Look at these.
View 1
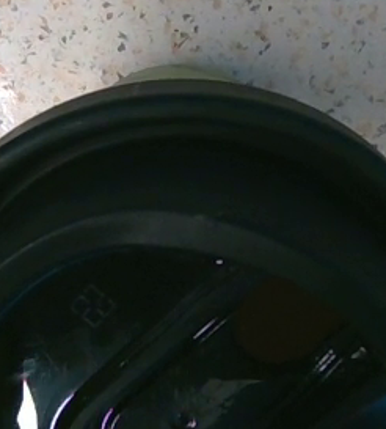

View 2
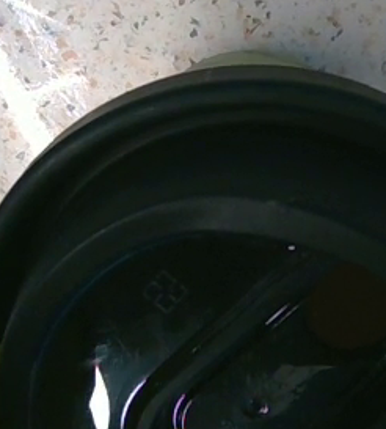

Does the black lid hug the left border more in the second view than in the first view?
no
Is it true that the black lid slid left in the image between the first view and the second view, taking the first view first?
no
